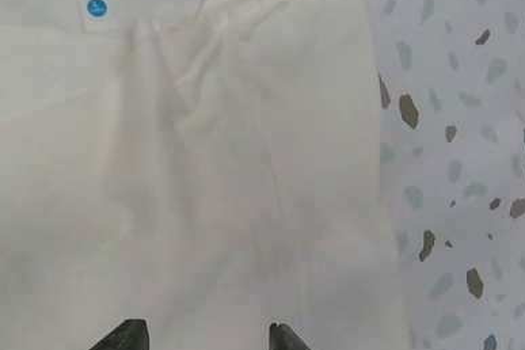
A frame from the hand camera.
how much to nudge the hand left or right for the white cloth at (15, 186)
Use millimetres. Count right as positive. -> -89
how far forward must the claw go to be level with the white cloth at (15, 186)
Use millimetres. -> 95
